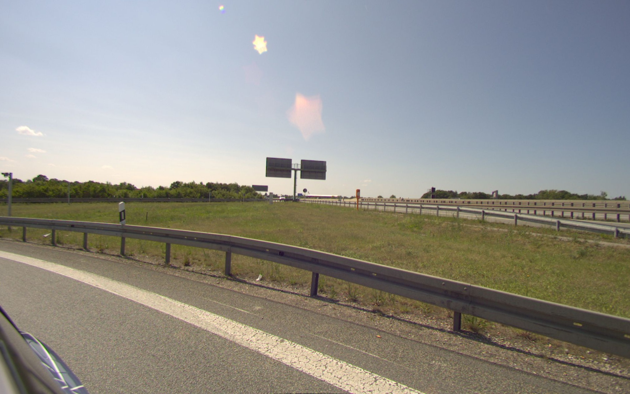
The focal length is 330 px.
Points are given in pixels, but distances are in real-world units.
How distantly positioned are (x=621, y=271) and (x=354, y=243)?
5.65 meters

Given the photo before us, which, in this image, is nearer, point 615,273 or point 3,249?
point 615,273

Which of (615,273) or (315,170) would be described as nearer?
(615,273)

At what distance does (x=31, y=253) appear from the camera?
8608 millimetres

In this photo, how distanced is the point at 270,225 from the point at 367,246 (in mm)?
7511

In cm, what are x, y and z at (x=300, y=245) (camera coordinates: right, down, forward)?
(-27, 137, 925)

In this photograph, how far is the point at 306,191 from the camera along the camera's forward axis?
6078 cm

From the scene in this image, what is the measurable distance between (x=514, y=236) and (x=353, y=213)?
16130mm

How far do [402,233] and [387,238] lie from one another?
6.74 ft

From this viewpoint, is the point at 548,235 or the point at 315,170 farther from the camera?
the point at 315,170

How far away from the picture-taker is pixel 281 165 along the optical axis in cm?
7329

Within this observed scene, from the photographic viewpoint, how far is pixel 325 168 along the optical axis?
75057 mm

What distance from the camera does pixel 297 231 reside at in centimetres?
1290

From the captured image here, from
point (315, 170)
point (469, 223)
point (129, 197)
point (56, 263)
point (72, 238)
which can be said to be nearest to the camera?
point (56, 263)

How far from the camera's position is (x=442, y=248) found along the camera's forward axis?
8.61 metres

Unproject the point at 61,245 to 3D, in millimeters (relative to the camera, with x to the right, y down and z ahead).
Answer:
(-7723, 1504, 10175)

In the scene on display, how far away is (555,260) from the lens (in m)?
6.84

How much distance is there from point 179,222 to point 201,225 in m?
2.91

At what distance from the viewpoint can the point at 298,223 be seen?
1648cm

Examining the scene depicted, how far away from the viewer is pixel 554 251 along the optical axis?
8.80 m

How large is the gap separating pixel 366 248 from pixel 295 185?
64637 millimetres

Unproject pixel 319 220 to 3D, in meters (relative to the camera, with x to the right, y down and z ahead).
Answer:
(0.57, 1.38, 19.18)

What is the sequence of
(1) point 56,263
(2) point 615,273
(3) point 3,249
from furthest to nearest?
(3) point 3,249
(1) point 56,263
(2) point 615,273
